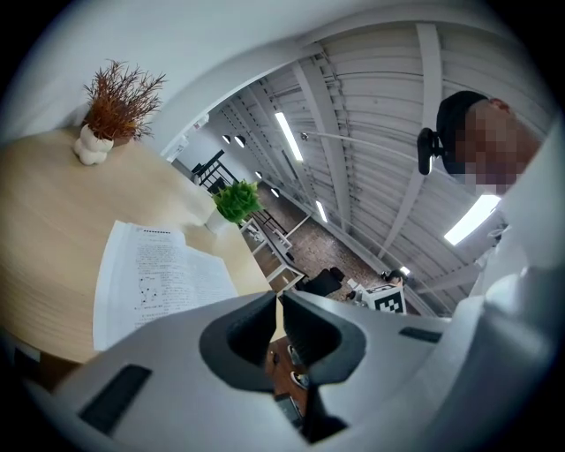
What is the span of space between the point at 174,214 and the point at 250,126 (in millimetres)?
4971

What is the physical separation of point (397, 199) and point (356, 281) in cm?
301.4

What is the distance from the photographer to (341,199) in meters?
3.26

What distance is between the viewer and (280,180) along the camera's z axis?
4741mm

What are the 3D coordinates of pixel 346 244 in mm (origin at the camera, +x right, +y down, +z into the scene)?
(2208, 670, 4326)

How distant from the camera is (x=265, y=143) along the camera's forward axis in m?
4.29

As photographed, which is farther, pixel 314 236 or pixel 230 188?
pixel 314 236

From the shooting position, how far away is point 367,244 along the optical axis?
3.92m

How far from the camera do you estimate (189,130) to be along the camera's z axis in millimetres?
1426

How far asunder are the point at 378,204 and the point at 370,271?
8.398ft

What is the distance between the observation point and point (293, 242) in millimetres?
4478

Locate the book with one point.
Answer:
(159, 274)

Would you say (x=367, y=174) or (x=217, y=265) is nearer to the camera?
(x=217, y=265)

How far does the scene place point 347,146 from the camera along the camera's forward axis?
7.342 ft

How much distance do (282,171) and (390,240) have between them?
13.343ft

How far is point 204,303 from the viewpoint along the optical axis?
0.820 ft

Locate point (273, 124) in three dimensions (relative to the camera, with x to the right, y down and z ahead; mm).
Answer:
(-257, -2794, 3135)

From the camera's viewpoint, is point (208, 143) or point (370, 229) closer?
point (370, 229)
